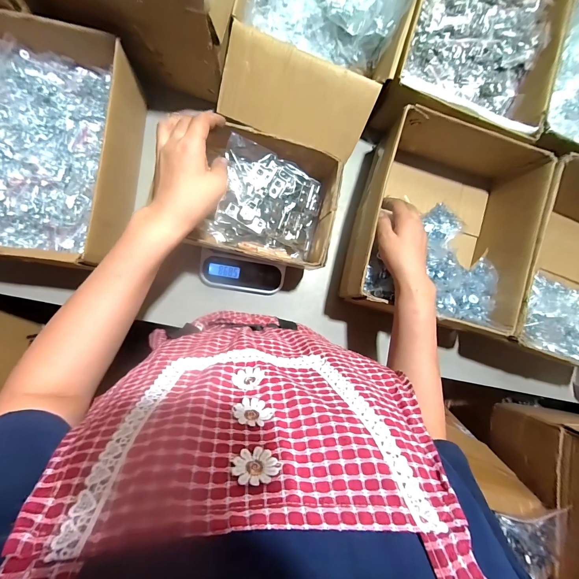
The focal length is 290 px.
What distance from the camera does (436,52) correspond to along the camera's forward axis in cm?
53.8

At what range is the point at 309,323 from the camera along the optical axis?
538mm

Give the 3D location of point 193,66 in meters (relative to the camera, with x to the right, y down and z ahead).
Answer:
(-0.148, -0.343, 0.447)

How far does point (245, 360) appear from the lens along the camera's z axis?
271mm

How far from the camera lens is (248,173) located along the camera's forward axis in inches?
17.13

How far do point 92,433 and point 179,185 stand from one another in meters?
0.237

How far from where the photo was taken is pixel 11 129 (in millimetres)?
411

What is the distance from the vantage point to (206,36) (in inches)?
15.40

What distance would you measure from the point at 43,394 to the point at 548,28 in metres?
0.898

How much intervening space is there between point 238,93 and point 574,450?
2.663 ft

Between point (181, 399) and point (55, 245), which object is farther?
point (55, 245)

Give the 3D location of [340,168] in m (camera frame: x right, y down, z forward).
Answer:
(0.074, -0.176, 0.424)

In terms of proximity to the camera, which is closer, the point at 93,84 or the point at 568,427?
the point at 93,84

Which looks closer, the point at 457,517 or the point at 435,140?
the point at 457,517

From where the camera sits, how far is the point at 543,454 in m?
0.550

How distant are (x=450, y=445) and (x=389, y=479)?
0.224 meters

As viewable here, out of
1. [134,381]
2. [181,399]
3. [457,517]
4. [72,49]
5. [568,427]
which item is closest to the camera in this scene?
[457,517]

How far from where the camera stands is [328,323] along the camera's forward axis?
0.541 m

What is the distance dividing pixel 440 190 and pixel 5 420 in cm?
69.7

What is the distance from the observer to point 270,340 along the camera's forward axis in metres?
0.326

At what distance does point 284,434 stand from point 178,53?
1.738 ft

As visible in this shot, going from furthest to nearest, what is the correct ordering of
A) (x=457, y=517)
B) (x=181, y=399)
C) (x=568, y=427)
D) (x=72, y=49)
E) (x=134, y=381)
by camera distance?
(x=568, y=427) → (x=72, y=49) → (x=134, y=381) → (x=181, y=399) → (x=457, y=517)

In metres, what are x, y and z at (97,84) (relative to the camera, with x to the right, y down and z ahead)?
(-0.292, -0.312, 0.442)
